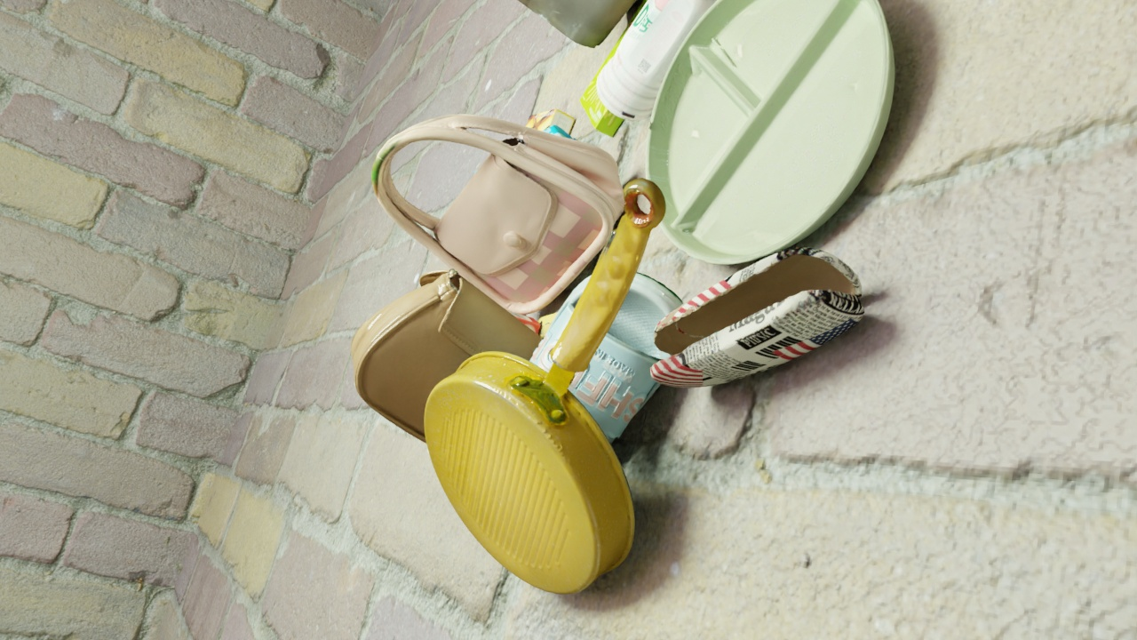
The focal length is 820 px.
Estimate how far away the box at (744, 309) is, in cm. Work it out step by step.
Edges: (651, 376), (855, 273)
Physical size ≈ 15.1 cm
Size in pixels = √((855 - 651)² + (376 - 273)²) = 229 px
Distance = focal length × physical size / size in pixels = 820 × 15.1 / 229 = 54.1 cm
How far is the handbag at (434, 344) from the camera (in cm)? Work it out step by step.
Edges: (366, 404), (494, 300)
Physical size ≈ 15.5 cm
Size in pixels = √((494 - 366)² + (404 - 300)²) = 165 px
Distance = focal length × physical size / size in pixels = 820 × 15.5 / 165 = 77.0 cm
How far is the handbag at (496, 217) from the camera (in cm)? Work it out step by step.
Edges: (404, 129), (585, 268)
Physical size ≈ 22.9 cm
Size in pixels = √((585 - 404)² + (268 - 129)²) = 228 px
Distance = focal length × physical size / size in pixels = 820 × 22.9 / 228 = 82.4 cm
